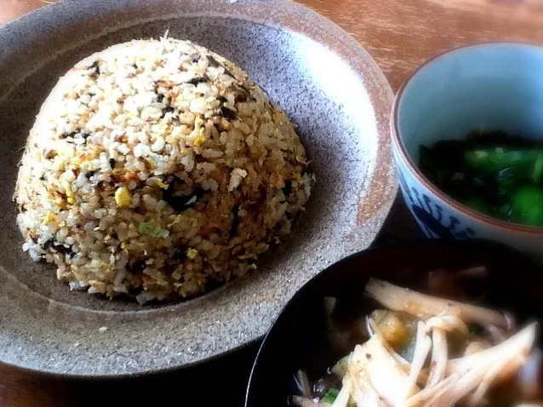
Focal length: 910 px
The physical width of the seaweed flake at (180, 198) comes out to 1.2 centimetres.
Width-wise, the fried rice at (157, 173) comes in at 12.1 centimetres.
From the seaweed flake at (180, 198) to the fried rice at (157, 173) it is 1.5 centimetres.
